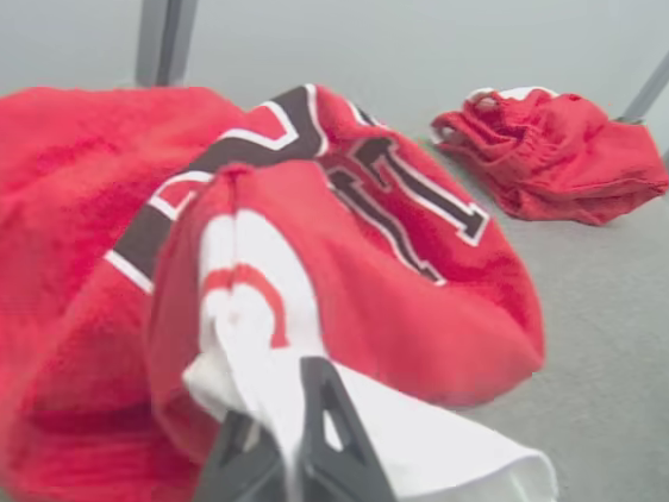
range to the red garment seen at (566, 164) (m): 0.437
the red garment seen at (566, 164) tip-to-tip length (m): 0.165
